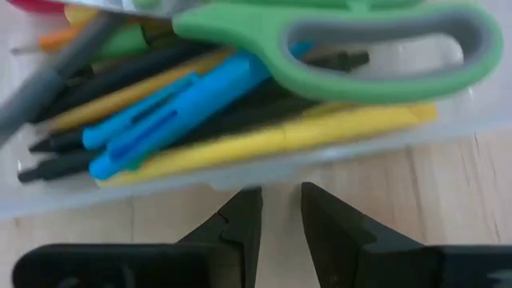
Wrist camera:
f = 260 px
tool tip to the blue pen at [241, 73], in tool frame
[meters] Leave out the unit. Use signs: + is right and up and forward.
[-0.016, +0.047, +0.002]
tool tip to the grey pen at [27, 96], in tool frame
[meters] Leave out the unit. Positive means right and up and forward.
[-0.104, +0.038, +0.010]
